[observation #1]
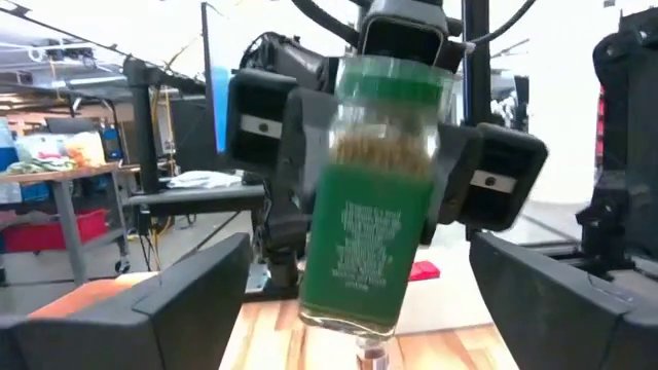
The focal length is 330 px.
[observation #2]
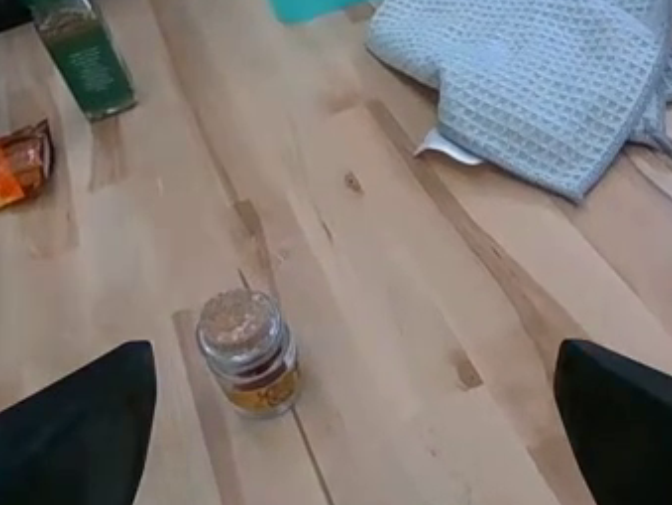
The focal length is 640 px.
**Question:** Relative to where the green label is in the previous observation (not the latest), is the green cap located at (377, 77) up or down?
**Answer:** Up

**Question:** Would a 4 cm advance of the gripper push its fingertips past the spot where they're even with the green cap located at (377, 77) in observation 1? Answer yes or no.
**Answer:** Yes

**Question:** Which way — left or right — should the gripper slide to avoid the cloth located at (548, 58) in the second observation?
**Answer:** Left

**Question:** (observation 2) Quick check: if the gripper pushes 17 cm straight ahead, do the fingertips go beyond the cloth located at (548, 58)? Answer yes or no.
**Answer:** No

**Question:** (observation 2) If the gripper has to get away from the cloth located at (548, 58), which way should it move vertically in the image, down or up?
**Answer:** Down

